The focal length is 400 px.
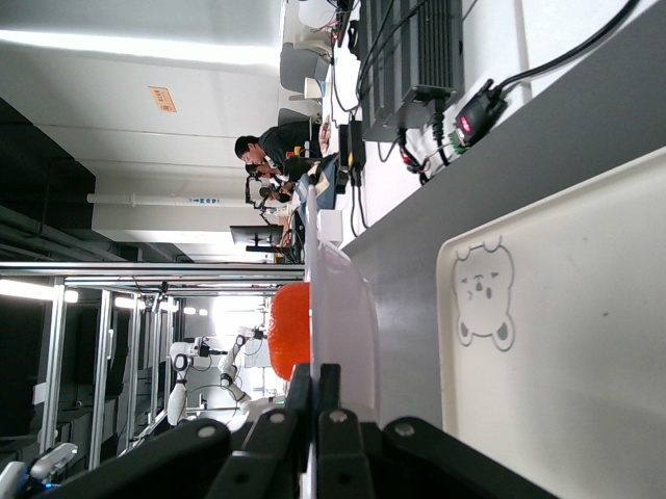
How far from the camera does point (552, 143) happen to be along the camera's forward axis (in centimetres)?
29.6

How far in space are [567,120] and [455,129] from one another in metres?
0.170

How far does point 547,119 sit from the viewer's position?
30.1 cm

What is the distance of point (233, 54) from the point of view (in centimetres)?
314.9

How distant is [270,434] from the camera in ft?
0.364

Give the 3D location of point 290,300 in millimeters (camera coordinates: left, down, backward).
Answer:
(27, 30, -241)

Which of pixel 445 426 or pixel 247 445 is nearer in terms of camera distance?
pixel 247 445

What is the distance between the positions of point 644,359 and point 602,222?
3.19 inches

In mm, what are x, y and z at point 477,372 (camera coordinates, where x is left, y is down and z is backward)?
(-134, 115, -380)

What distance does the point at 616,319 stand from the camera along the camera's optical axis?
0.232 metres

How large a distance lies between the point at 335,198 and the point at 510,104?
89.0cm

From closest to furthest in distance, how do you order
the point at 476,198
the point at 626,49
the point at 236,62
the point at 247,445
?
the point at 247,445 < the point at 626,49 < the point at 476,198 < the point at 236,62

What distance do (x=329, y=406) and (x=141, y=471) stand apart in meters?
0.055

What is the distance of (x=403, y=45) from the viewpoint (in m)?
0.479

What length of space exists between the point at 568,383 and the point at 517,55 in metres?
0.275

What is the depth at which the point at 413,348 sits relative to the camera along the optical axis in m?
0.553

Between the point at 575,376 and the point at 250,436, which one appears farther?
the point at 575,376

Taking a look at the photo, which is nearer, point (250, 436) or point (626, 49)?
point (250, 436)

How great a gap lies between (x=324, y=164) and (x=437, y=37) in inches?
31.92

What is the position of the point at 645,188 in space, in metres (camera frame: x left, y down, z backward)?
(-0.167, -0.034, -0.216)

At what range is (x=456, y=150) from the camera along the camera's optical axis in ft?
1.446

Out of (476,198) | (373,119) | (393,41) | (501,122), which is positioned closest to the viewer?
(501,122)

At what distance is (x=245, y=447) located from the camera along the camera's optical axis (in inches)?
4.11
